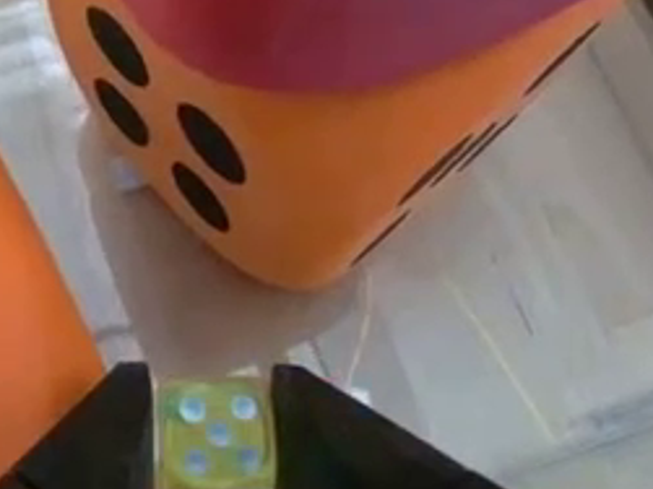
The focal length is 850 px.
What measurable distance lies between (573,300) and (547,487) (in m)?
0.044

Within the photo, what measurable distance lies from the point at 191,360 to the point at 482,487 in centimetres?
12.2

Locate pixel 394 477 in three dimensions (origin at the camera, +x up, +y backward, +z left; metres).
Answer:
(-0.020, -0.077, -0.006)

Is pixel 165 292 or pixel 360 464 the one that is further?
pixel 165 292

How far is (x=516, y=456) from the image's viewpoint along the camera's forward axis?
0.654ft

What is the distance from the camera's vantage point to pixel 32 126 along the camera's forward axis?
0.658 ft

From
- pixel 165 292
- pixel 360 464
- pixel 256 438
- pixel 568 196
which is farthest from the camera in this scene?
pixel 568 196

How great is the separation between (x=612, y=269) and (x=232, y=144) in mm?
122

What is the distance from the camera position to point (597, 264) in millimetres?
218

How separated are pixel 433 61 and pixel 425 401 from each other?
0.361ft

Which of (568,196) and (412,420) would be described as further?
(568,196)

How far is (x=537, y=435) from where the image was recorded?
0.202 metres

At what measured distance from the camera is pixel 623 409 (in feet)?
0.682

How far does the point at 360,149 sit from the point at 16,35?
128 millimetres

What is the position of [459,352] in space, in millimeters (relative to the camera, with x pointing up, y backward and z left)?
(-25, -204, -29)

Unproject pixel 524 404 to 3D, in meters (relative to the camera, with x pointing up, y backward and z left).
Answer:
(-0.036, -0.203, -0.043)

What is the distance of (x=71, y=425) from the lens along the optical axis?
0.270 feet

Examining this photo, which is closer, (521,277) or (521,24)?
(521,24)

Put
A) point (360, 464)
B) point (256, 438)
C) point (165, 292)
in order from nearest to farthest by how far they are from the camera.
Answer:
point (360, 464) < point (256, 438) < point (165, 292)

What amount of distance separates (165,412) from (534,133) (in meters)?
0.152

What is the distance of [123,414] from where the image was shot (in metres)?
0.087

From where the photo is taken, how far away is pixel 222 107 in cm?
12.2

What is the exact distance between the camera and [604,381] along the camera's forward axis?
0.209 metres
